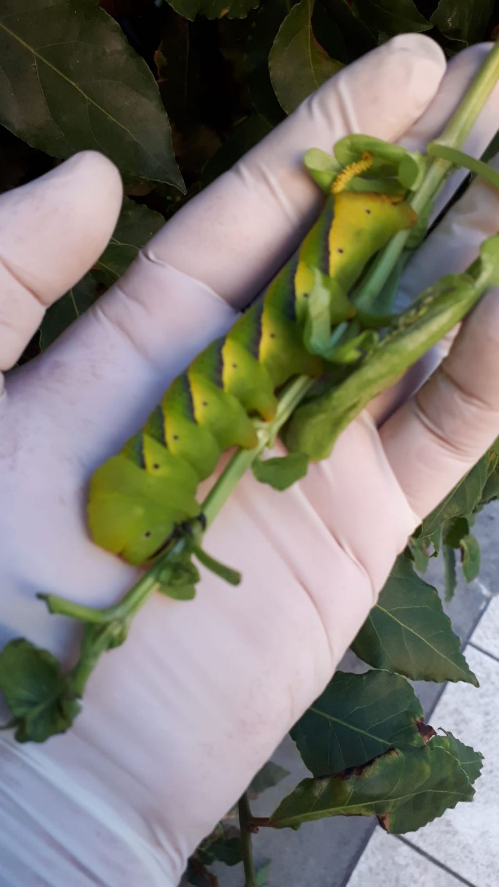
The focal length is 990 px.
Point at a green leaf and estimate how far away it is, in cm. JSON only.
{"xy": [383, 790], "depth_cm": 33.8}
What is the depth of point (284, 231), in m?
0.318
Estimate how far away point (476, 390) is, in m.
0.300
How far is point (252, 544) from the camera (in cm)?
30.2
